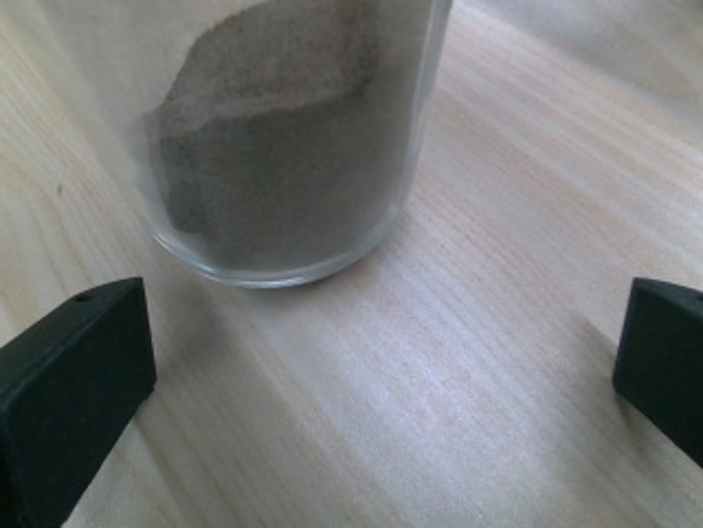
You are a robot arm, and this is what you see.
> depth of the spot at (620,322)
In centimeters, please. Format: JSON
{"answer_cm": 8.1}
> Camera-to-jar at (293,141) range (centimeters)? Format: JSON
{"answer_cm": 5.5}
> Would you say the spot at (418,210) or the spot at (354,498) is farther from the camera? Format: JSON
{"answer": "spot at (418,210)"}
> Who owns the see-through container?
The photo can't show who owns it.
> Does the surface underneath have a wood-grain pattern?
Yes, it does
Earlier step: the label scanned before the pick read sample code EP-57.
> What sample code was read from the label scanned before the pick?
EP-57
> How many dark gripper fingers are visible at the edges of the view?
Two
> How far into the scene is the spot at (651,177), counting from the camera (centimeters)? Format: JSON
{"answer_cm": 9.5}
